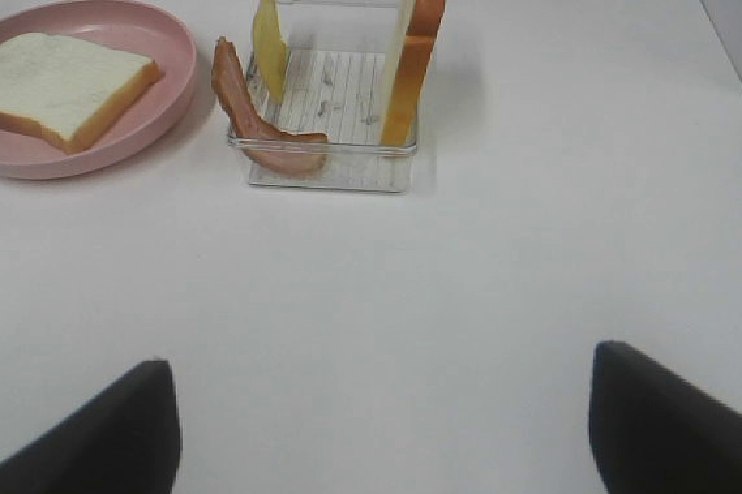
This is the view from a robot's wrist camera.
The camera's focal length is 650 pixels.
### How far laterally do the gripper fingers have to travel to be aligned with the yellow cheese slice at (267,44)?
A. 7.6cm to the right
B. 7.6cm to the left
B.

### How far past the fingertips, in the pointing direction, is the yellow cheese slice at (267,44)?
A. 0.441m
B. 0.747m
A.

